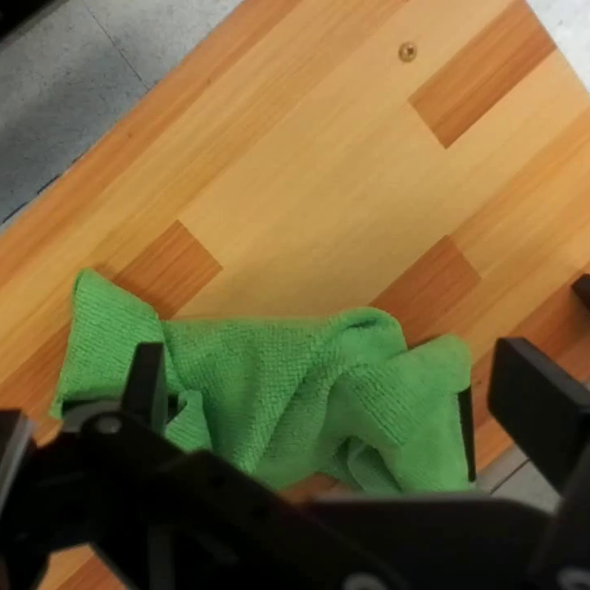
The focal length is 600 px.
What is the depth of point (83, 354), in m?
0.251
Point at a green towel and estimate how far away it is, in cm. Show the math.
Location: (308, 392)
Edge pixels: (65, 363), (458, 416)
Apparent size = √((458 - 65)² + (416 - 363)²) = 397 px
True size ≈ 16.7 cm
Depth = focal length · true size / apparent size = 600 · 16.7 / 397 = 25.2 cm
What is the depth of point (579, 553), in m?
0.073
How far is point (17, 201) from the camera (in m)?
0.774
